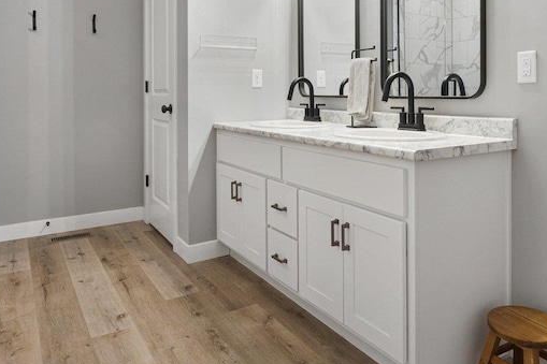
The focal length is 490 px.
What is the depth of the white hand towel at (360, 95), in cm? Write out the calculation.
Edge pixels: (361, 57), (359, 126)
Physical size: about 35.5 cm
Apparent size = sqrt((361 - 359)^2 + (126 - 57)^2) = 69 px
Distance = focal length * physical size / apparent size = 490 * 35.5 / 69 = 252.1 cm
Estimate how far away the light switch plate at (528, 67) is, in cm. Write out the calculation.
Edge pixels: (526, 50), (527, 84)
Physical size: about 12.4 cm
Apparent size = sqrt((527 - 526)^2 + (84 - 50)^2) = 34 px
Distance = focal length * physical size / apparent size = 490 * 12.4 / 34 = 178.7 cm
